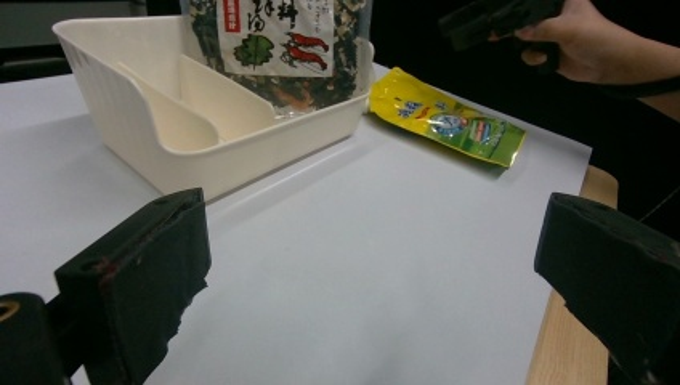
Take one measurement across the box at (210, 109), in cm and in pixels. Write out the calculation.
Real size ≈ 23.2 cm
Endpoints: (82, 93), (355, 129)
Apparent size = √((355 - 82)² + (129 - 93)²) = 275 px
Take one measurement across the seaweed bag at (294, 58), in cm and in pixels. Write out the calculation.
Real size ≈ 15.3 cm
Endpoints: (194, 58), (363, 58)
Apparent size = 363 - 194 = 169 px
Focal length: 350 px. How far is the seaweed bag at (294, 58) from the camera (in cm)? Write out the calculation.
Distance = focal length × real size / apparent size = 350 × 15.3 / 169 = 31.7 cm
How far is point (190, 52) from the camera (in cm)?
31.0
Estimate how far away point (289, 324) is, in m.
0.191
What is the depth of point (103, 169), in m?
0.266
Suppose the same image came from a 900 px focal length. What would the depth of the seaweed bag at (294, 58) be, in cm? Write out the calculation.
Distance = focal length × real size / apparent size = 900 × 15.3 / 169 = 81.5 cm
